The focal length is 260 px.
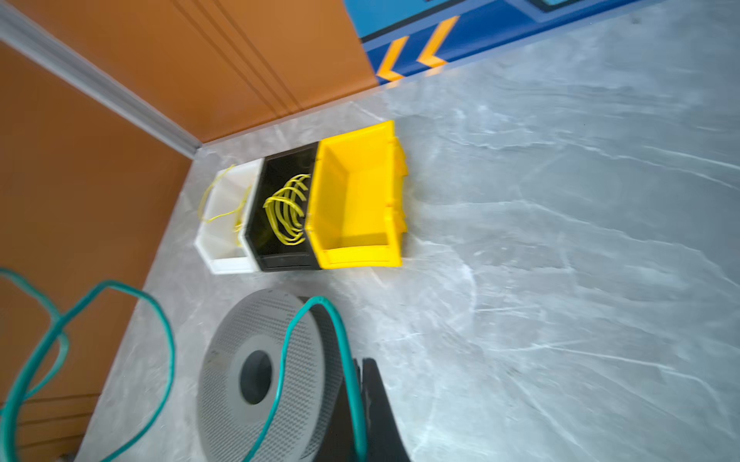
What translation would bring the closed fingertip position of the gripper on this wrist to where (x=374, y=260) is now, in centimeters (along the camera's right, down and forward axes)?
(1.9, -0.5, 24.5)

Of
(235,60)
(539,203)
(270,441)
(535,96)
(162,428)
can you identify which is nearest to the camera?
(270,441)

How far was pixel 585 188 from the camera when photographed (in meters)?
0.295

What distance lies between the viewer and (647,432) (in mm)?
213

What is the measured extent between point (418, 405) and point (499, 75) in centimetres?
44.5

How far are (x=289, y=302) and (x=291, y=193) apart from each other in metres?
0.180

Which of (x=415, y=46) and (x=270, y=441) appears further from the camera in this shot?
(x=415, y=46)

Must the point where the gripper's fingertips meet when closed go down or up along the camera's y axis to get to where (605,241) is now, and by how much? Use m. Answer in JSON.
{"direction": "up", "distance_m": 0.032}

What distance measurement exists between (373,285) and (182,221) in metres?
0.557

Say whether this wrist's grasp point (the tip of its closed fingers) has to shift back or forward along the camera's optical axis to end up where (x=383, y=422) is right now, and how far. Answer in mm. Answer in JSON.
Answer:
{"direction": "back", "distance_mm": 30}

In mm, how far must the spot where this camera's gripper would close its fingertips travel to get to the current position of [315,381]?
223

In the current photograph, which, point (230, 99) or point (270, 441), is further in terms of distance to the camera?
point (230, 99)

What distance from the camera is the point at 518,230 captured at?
309 mm

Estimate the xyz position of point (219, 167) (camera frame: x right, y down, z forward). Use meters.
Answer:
(-0.368, -0.135, 0.674)

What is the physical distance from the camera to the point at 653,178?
271mm

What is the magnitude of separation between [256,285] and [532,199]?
0.441m

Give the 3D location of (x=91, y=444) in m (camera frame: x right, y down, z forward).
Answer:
(-0.524, 0.404, 0.504)

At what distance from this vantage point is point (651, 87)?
11.90 inches

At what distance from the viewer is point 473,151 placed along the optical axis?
0.372m

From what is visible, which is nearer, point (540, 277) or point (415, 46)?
point (540, 277)

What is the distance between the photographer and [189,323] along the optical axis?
505mm

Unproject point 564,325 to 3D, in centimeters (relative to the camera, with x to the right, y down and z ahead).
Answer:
(20.3, 9.6, 25.9)

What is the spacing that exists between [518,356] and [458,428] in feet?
0.302

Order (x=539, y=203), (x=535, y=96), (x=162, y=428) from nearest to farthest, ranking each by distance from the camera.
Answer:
(x=539, y=203)
(x=535, y=96)
(x=162, y=428)

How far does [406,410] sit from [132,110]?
87.8 cm

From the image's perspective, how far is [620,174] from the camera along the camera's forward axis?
285 mm

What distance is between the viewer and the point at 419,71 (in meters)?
0.507
